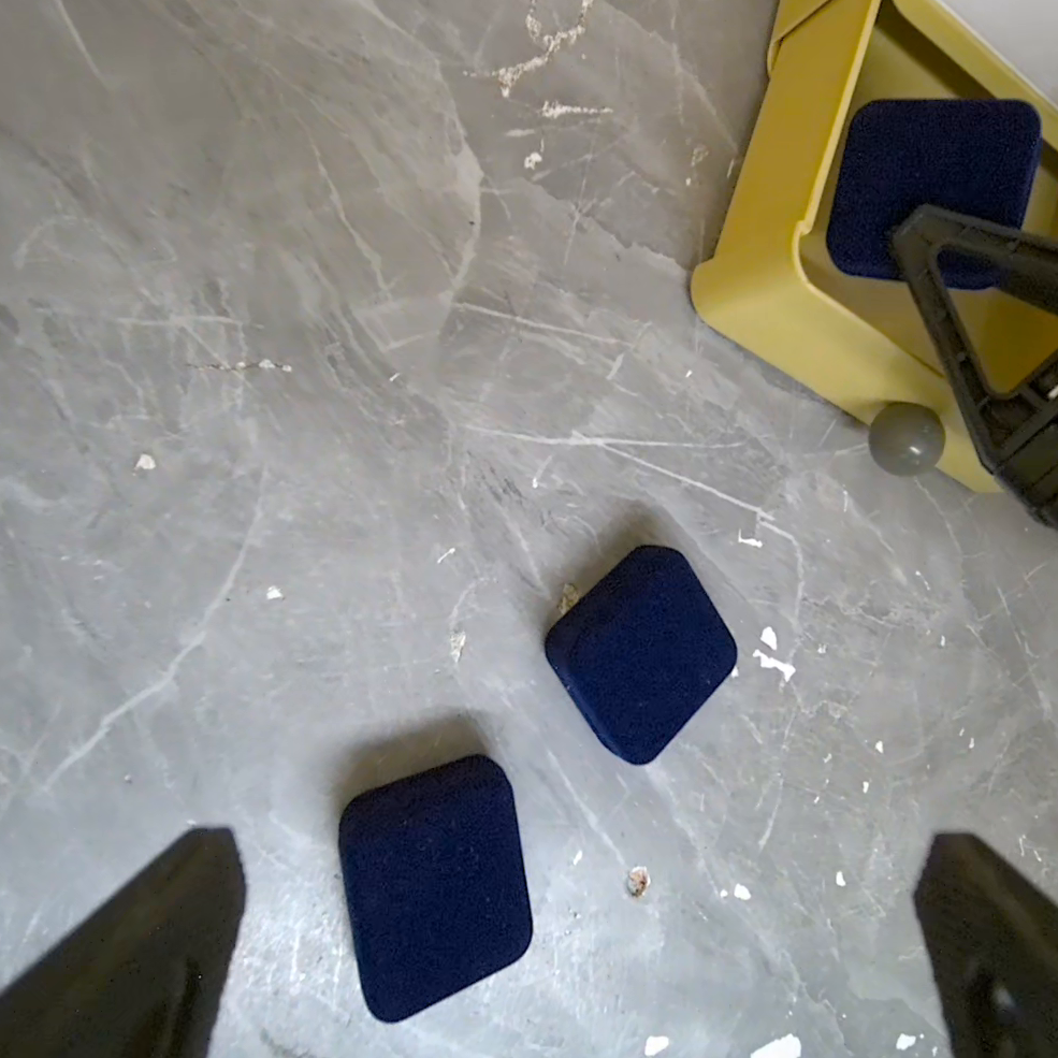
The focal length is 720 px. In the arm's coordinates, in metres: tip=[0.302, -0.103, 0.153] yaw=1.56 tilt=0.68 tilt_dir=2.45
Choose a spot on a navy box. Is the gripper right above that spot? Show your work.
Navy box: pixel (933, 173)
Where the gripper would land: (355, 653)
Error right in the picture ≈ 0.184 m
Error up in the picture ≈ 0.152 m
Picture right, in the arm's axes = (cos(yaw), sin(yaw)) = (cos(1.56), sin(1.56)) = (0.011, 1.000)
Picture up, in the arm's axes = (-sin(yaw), cos(yaw)) = (-1.000, 0.011)
Move = error right * picture right + error up * picture up = 0.184 * (0.011, 1.000) + 0.152 * (-1.000, 0.011) = (-0.150, 0.186) m
Target = tip + move = (0.302, -0.103) + (-0.150, 0.186) = (0.152, 0.083) m
Distance to move = sqrt((-0.150)^2 + 0.186^2) = 0.239 m
Lined up (within 0.02 m)? 0.239 >= 0.02, so no
